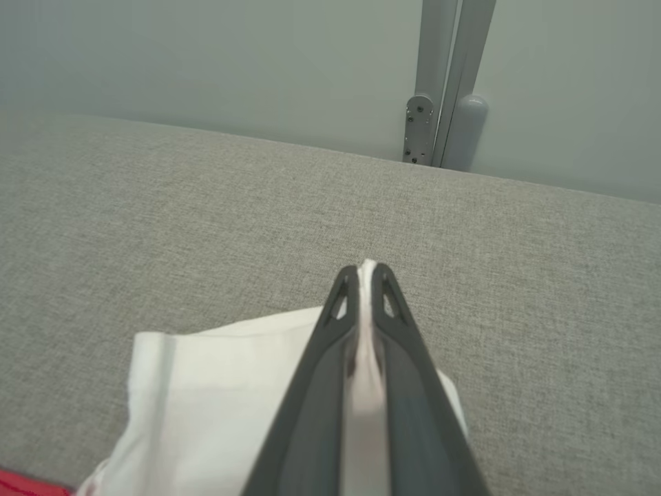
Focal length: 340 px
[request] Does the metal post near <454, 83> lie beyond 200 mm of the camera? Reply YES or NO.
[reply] YES.
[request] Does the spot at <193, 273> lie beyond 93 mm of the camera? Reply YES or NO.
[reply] YES.
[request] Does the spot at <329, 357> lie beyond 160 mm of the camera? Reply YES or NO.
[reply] NO.
